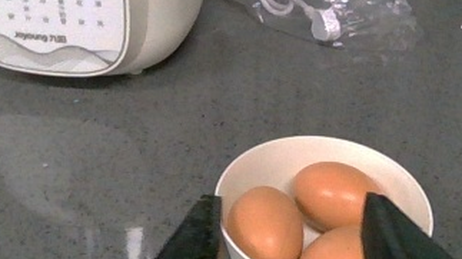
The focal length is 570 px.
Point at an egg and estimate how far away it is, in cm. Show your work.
Pixel: (263, 219)
Edge pixels: (234, 203), (300, 247)
Size in the image = sqrt((300 - 234)^2 + (247 - 203)^2) = 79 px
True size ≈ 4.5 cm
Distance from the camera = focal length * true size / size in the image = 570 * 4.5 / 79 = 32.5 cm
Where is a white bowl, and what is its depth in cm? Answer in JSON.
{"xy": [272, 162], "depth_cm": 35.4}
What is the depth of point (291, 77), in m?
0.525
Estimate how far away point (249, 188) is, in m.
0.345
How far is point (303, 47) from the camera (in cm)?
57.7
